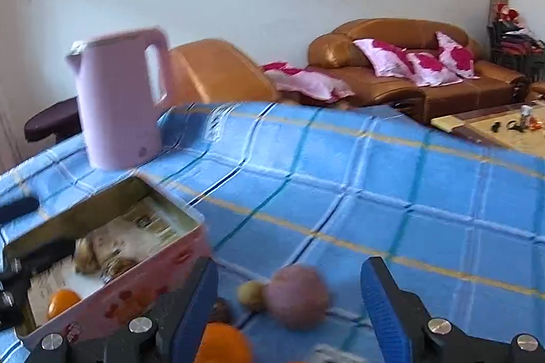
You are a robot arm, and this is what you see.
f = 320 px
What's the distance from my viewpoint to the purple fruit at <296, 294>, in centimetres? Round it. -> Maybe 21 centimetres.
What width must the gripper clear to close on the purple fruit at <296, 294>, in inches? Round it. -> Maybe 2 inches.
